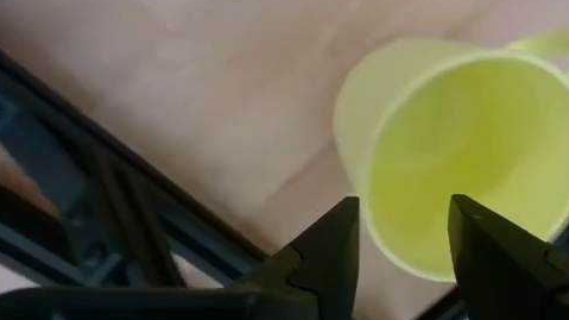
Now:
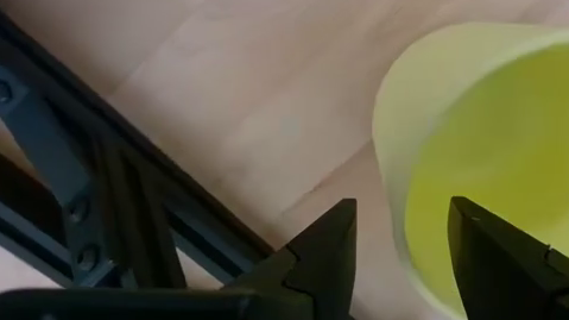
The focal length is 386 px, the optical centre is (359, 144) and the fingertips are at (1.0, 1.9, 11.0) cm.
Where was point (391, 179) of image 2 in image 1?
[355, 173]
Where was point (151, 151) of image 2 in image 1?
[133, 159]
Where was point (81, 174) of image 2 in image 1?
[77, 180]
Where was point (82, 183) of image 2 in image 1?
[79, 188]
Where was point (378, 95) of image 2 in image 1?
[335, 103]
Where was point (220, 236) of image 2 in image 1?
[202, 231]
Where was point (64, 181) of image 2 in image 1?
[61, 188]
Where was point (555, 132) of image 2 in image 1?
[481, 126]
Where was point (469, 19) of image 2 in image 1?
[408, 35]
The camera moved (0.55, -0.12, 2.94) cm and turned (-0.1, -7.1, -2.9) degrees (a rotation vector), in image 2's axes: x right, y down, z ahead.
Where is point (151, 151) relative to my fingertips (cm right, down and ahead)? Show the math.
Match in image 1: (133, 159)
Lens distortion: small
Corrected for the turn = (133, 159) rotated by (0.1, 7.1, 2.9) degrees = (193, 148)
Disparity in x = 193 − 151 = 42 px
Pixels from centre = 193 − 359 = -166 px
Depth = (focal length × move right − pixels from centre × move ahead) ÷ disparity = (386 × 0.55 − (-166) × 2.94) ÷ 42 = (212.3 − (-488.04)) ÷ 42 = 700.34 ÷ 42 = 16.7 cm
Right of the camera = (x − centre x) × depth ÷ focal length = (151 − 359) × 16.7 ÷ 386 = -9.0 cm
Down from the camera = (y − centre y) × depth ÷ focal length = (151 − 144) × 16.7 ÷ 386 = 0.3 cm
Offset = (right, down, depth) − fingertips = (-9.0, 0.3, 16.7) − (1.0, 1.9, 11.0) = (-10.0, -1.6, 5.7) cm
Would closing now pinch that exact spot? no
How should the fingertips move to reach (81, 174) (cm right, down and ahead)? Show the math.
Match in image 1: (77, 180)
Lens distortion: small
Corrected for the turn = (77, 180) rotated by (0.1, 7.1, 2.9) degrees = (143, 165)
Disparity in x = 143 − 81 = 62 px
Pixels from centre = 143 − 359 = -216 px
Depth = (focal length × move right − pixels from centre × move ahead) ÷ disparity = (386 × 0.55 − (-216) × 2.94) ÷ 62 = (212.3 − (-635.04)) ÷ 62 = 847.34 ÷ 62 = 13.7 cm
Right of the camera = (x − centre x) × depth ÷ focal length = (81 − 359) × 13.7 ÷ 386 = -9.9 cm
Down from the camera = (y − centre y) × depth ÷ focal length = (174 − 144) × 13.7 ÷ 386 = 1.1 cm
Offset = (right, down, depth) − fingertips = (-9.9, 1.1, 13.7) − (1.0, 1.9, 11.0) = (-10.9, -0.8, 2.7) cm
Would closing now pinch that exact spot? no
